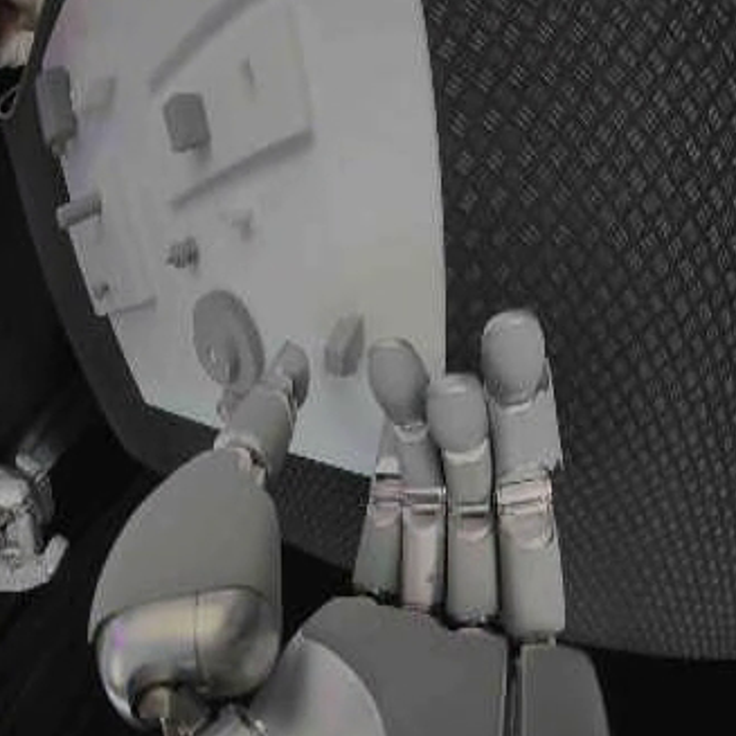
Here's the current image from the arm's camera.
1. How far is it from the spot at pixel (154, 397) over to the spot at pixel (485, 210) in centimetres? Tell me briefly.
Straight line: 39.5 cm.
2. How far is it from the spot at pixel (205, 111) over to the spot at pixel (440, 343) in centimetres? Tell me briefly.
Straight line: 15.2 cm.
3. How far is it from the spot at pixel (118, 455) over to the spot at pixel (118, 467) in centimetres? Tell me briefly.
Straight line: 4.2 cm.
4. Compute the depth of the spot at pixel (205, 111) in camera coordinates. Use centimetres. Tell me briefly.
About 12.8 cm from the camera.
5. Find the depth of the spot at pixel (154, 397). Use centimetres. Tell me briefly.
It's 33.4 cm away.
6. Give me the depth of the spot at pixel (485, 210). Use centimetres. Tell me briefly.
Maybe 11.1 cm.
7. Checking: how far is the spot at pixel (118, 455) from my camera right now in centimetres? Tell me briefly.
Around 106.4 cm.
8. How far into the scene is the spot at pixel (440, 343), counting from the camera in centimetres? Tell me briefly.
It's 14.6 cm away.
